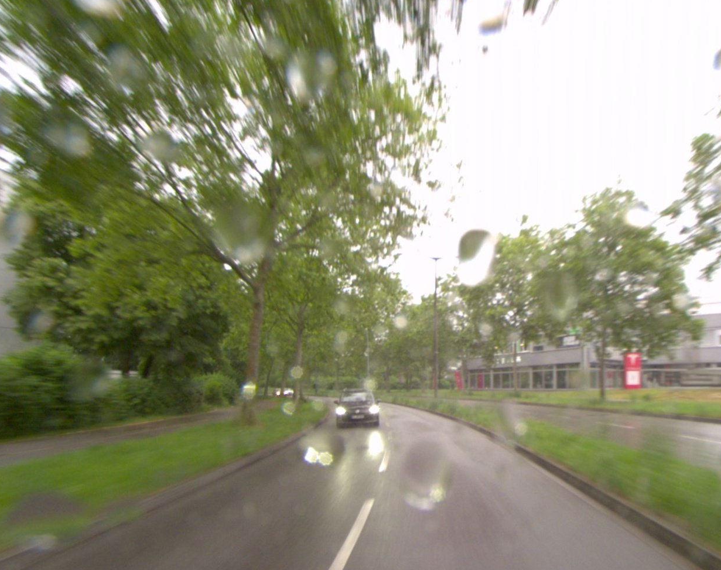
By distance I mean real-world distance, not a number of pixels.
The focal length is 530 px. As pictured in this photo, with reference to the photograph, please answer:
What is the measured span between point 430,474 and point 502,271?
1378 inches

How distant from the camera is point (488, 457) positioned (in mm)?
11177

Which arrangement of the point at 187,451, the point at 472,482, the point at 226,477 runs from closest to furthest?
1. the point at 472,482
2. the point at 226,477
3. the point at 187,451

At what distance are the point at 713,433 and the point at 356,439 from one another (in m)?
10.9

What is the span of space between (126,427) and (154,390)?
5470mm

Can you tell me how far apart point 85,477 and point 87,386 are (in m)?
13.6

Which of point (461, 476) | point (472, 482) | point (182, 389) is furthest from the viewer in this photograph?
point (182, 389)

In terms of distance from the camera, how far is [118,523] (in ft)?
22.4

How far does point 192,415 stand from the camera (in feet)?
107

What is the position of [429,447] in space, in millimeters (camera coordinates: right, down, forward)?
(1863, 4315, 13615)

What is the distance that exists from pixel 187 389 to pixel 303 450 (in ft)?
71.1

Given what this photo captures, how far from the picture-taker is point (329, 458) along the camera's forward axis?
502 inches

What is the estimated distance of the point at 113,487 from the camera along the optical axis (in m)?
8.74

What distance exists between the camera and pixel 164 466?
10.4m

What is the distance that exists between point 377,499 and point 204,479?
375cm

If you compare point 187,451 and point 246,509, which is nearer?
point 246,509

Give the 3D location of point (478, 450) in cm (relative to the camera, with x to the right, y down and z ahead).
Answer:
(292, 402, 1236)

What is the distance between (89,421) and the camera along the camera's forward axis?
22.1 meters

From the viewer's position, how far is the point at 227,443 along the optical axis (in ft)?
46.6

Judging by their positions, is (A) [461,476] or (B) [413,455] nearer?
(A) [461,476]

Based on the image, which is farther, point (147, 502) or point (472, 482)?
point (472, 482)

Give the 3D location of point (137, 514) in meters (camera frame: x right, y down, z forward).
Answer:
(-2.98, 3.12, 7.31)

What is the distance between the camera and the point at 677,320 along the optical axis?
82.0 ft
